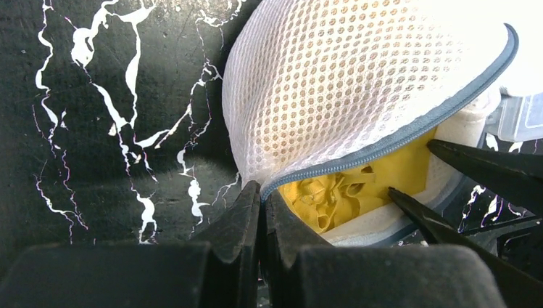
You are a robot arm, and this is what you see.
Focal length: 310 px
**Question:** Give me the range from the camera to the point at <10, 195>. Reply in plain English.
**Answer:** The point at <10, 195> appears at a camera distance of 18.0 cm.

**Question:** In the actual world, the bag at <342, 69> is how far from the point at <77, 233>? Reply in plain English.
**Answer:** The direct distance between the bag at <342, 69> and the point at <77, 233> works out to 19.3 cm.

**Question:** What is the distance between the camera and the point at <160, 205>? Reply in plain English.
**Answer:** The point at <160, 205> appears at a camera distance of 21.6 cm.

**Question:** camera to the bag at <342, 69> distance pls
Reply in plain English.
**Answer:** The distance between the lens and the bag at <342, 69> is 11.5 cm.

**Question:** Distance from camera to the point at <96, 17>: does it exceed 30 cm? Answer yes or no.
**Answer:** no

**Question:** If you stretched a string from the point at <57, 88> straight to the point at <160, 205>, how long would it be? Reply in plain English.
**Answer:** The actual distance between the point at <57, 88> and the point at <160, 205> is close to 9.5 cm.

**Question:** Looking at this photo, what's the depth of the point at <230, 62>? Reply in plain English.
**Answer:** The distance between the lens and the point at <230, 62> is 16.7 cm.

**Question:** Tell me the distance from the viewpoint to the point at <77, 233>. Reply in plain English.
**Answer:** In this image, the depth of the point at <77, 233> is roughly 20.0 cm.

